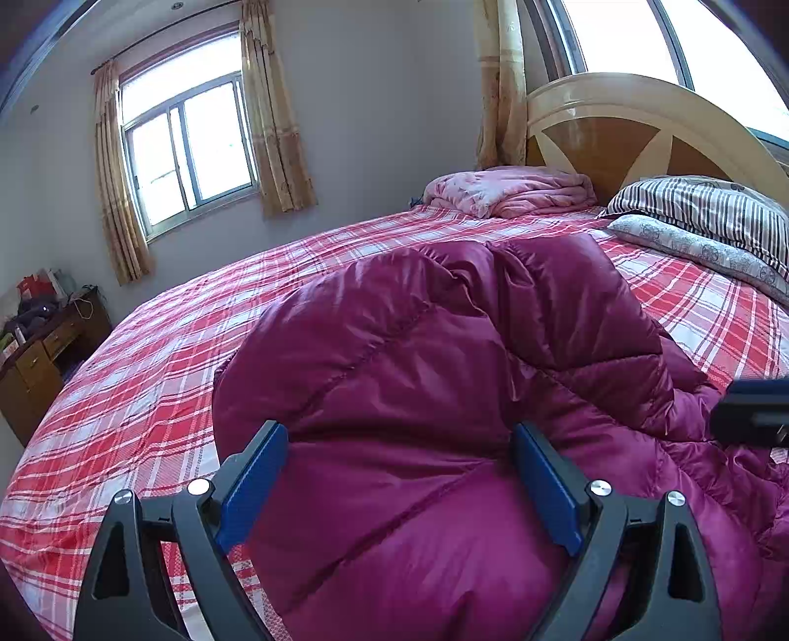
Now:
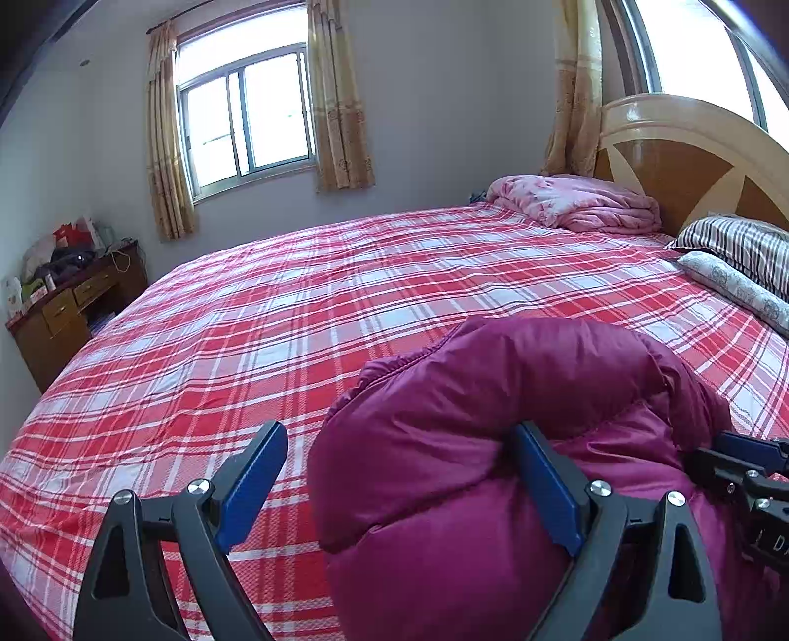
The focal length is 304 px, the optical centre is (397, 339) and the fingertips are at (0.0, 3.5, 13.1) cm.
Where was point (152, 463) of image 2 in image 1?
[135, 470]
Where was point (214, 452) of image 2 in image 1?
[187, 449]
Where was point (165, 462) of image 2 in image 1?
[147, 465]
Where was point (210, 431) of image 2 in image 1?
[183, 434]
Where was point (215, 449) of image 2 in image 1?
[188, 447]
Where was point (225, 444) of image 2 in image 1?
[196, 441]
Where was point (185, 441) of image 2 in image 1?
[162, 445]
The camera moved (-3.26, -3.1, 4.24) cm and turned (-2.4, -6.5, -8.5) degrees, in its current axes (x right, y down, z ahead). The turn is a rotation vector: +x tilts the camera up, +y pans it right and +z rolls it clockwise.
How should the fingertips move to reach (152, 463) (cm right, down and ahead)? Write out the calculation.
Same point in image 1: (135, 470)
Lens distortion: too large to triangulate
Depth ≈ 20.4 cm
Right of the camera ≈ -23.8 cm
Down from the camera ≈ 12.0 cm
From the fingertips = (right, down, depth) - fingertips = (-23.8, 12.0, 20.4) - (0.0, 3.5, 13.1) = (-23.8, 8.5, 7.3) cm
Between the fingers? no
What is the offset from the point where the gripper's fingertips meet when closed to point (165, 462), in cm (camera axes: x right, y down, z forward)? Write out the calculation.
Same point in image 1: (147, 465)
Lens distortion: too large to triangulate
Depth ≈ 20.7 cm
Right of the camera ≈ -21.8 cm
Down from the camera ≈ 11.6 cm
From the fingertips = (right, down, depth) - fingertips = (-21.8, 11.6, 20.7) - (0.0, 3.5, 13.1) = (-21.8, 8.1, 7.6) cm
Between the fingers? no
